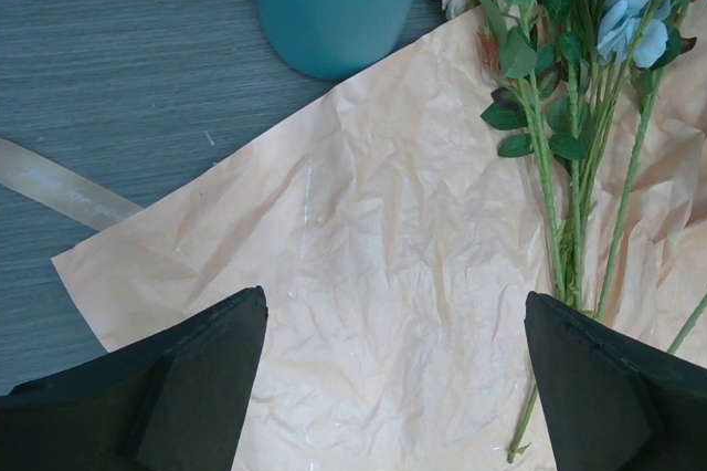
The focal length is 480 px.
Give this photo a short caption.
Flower stems on crumpled peach paper
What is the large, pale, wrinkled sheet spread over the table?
Wrapping paper
The tan ribbon at pixel <39, 177> is to the right of the end effector, true?
No
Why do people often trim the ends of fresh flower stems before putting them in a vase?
A fresh cut helps the stems take up water, so the flowers last longer.
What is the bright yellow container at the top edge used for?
The container there is teal, not yellow; its use isn't clear.
